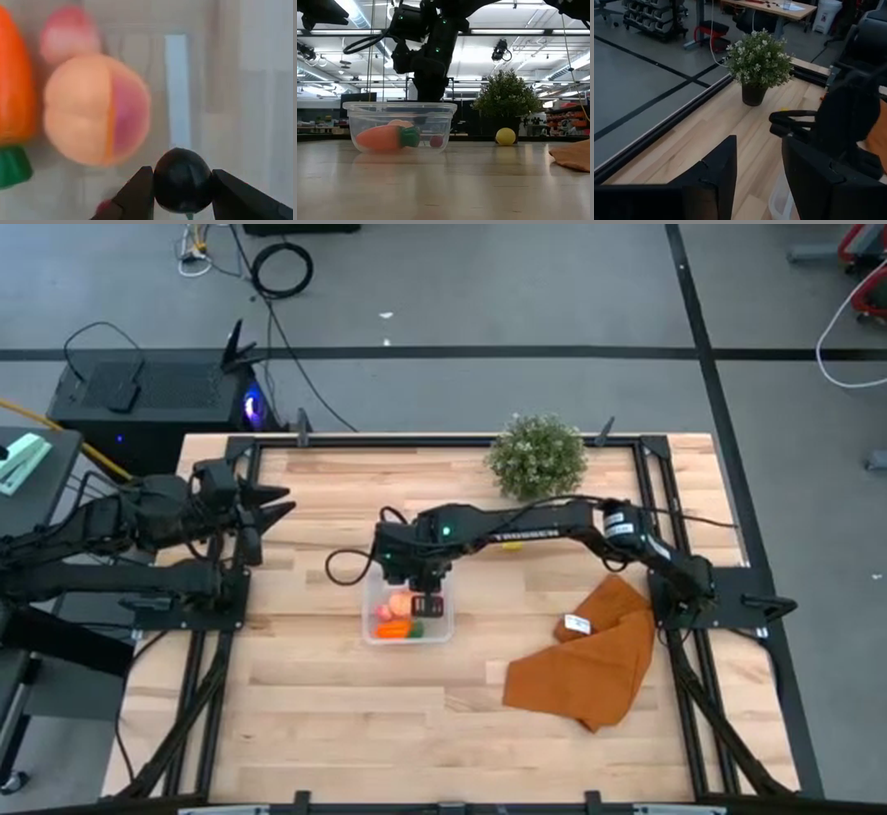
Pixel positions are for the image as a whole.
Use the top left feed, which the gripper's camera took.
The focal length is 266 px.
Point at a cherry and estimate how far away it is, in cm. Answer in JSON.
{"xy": [182, 180], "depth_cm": 9.6}
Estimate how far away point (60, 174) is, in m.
0.160
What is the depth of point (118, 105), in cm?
11.6
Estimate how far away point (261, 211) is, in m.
0.070
